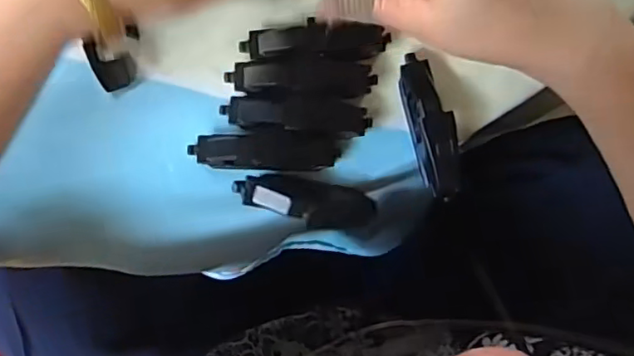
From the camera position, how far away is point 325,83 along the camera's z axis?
1.049ft

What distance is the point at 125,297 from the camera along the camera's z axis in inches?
16.00

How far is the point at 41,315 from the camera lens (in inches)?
14.99

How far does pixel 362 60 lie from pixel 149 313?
241 mm

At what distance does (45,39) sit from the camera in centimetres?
21.9

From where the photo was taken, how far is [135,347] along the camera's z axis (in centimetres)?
41.2

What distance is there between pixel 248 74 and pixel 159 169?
73 millimetres

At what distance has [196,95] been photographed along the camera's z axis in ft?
1.057

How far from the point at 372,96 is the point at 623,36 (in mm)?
122

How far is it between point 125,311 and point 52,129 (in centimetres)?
15.5

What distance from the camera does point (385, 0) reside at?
0.908 ft

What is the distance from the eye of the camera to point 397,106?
328 millimetres

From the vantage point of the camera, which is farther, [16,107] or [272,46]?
[272,46]

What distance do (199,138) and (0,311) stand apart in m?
0.196

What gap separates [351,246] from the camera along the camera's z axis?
0.542 meters

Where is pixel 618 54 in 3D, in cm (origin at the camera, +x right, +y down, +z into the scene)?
(14.0, -5.7, 27.9)

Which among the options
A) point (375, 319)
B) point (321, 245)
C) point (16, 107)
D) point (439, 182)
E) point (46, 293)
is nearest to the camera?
point (16, 107)

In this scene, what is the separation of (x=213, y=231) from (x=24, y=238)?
0.340 ft

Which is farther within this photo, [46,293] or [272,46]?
[46,293]

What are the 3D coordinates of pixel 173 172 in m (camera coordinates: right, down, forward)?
(-0.080, -0.003, 0.318)

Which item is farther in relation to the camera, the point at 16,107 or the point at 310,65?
the point at 310,65

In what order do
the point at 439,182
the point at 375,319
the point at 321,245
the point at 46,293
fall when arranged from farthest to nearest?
the point at 375,319 > the point at 321,245 > the point at 46,293 > the point at 439,182

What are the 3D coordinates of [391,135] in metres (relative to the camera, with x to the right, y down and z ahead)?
(0.041, -0.024, 0.326)
